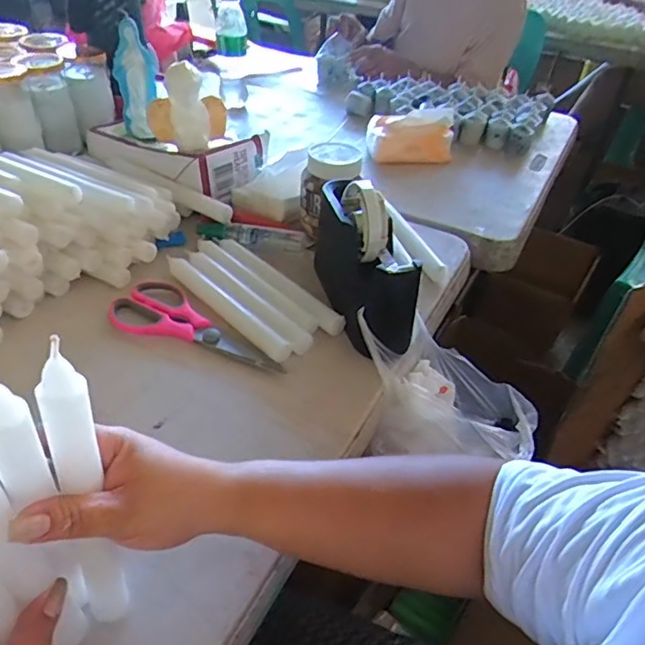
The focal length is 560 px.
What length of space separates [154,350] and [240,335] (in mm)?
84

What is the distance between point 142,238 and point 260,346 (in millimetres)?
213

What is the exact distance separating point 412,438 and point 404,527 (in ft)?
0.645

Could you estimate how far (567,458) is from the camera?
2.955 ft

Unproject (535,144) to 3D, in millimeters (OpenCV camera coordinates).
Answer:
(407, -341, 1062)

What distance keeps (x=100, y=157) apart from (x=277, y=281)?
1.345 ft

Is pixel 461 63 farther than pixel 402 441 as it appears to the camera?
Yes

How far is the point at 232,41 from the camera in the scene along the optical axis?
3.306 feet

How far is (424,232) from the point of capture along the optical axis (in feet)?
2.379

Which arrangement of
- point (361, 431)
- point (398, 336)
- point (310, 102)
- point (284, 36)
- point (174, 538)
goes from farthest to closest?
1. point (284, 36)
2. point (310, 102)
3. point (398, 336)
4. point (361, 431)
5. point (174, 538)

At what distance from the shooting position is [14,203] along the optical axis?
533mm

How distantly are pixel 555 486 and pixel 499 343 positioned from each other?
987 millimetres

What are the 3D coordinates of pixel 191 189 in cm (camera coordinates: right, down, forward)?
(-17.0, -17.4, 72.4)

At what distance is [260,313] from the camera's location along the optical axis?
56.9 cm

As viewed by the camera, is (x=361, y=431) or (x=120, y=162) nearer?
(x=361, y=431)

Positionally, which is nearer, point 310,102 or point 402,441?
point 402,441

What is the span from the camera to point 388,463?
1.213ft

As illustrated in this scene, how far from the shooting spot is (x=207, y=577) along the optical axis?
378 mm

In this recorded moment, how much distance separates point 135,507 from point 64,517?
36 mm

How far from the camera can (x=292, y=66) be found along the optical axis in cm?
132.4

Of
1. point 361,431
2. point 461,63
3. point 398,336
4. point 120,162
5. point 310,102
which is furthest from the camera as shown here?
point 461,63

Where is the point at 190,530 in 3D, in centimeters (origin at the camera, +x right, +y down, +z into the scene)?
(-7.5, 11.8, 31.6)

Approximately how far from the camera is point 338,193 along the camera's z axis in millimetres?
601
